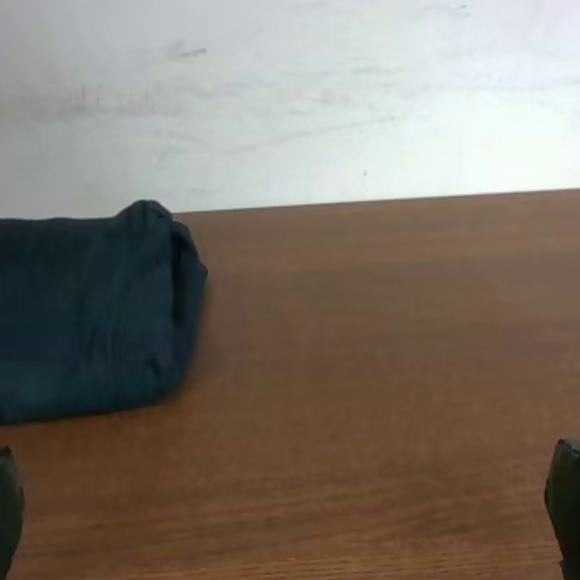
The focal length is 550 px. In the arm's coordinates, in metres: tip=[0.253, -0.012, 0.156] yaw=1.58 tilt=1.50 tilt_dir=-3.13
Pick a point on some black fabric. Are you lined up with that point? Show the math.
Black fabric: pixel (27, 322)
Going straight down, the gripper lands: below the picture
Offset right in the picture ≈ -0.183 m
Offset up in the picture ≈ 0.242 m
Picture right, in the arm's axes = (cos(yaw), sin(yaw)) = (cos(1.58), sin(1.58)) = (-0.009, 1.000)
Picture up, in the arm's axes = (-sin(yaw), cos(yaw)) = (-1.000, -0.009)
Move = offset right · picture right + offset up · picture up = -0.183 · (-0.009, 1.000) + 0.242 · (-1.000, -0.009) = (-0.240, -0.185) m
Target = tip + move = (0.253, -0.012) + (-0.240, -0.185) = (0.013, -0.197) m
Length of the move = √((-0.240)² + (-0.185)²) = 0.303 m
Lined up (within 0.02 m)? 0.303 ≥ 0.02, so no
